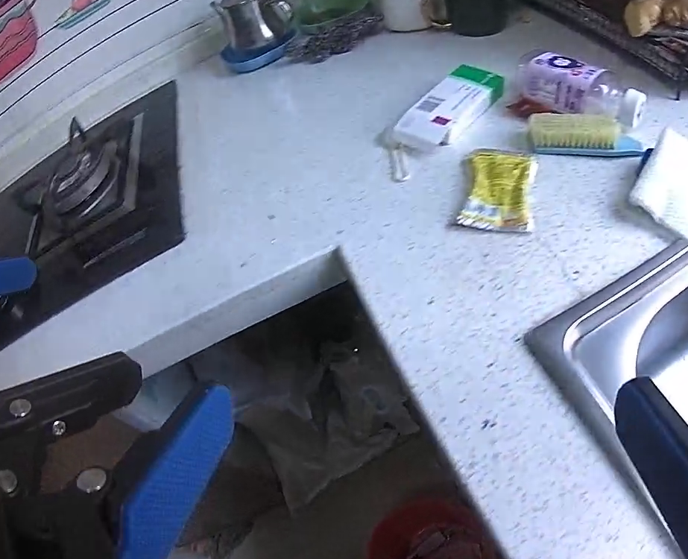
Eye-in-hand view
(1) For this photo, is point [643, 12] or point [107, 170] closer to the camera?
Solution: point [643, 12]
(2) What's the distance from my viewpoint to point [282, 62]? In metres, please.
Solution: 0.621 metres
(3) Compare the depth of point [109, 159] and point [613, 285]. Which is farther?
Solution: point [109, 159]
(4) Tell me how far it is between point [319, 549] and point [107, 170]. In metres, please.
Solution: 0.917 metres
(5) what depth is point [319, 549] at
In metres, please.
Solution: 0.948 metres
(6) How far does the camera sit from point [268, 33]? In metres, please.
Solution: 0.610 metres
(7) Please give distance of point [109, 159] from point [643, 12]. In metres, please.
Solution: 0.689 metres
